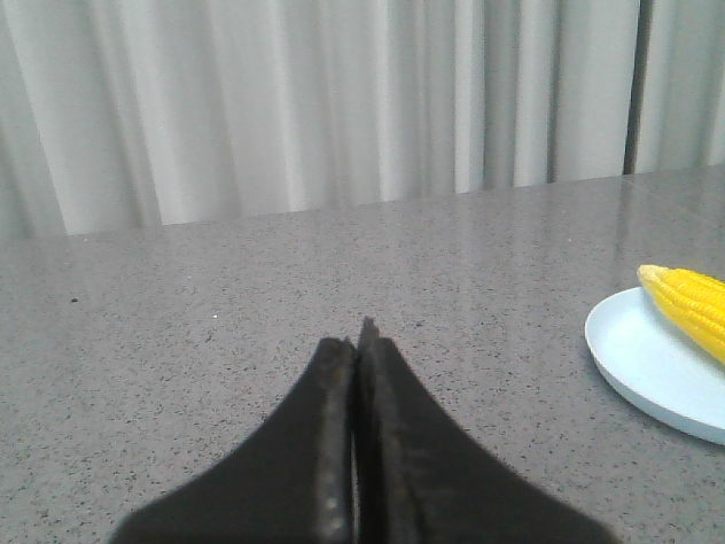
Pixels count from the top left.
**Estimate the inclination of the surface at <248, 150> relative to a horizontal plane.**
89 deg

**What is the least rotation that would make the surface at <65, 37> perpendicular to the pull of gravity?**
89 deg

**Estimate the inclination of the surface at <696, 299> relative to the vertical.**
61 deg

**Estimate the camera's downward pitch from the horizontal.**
25 deg

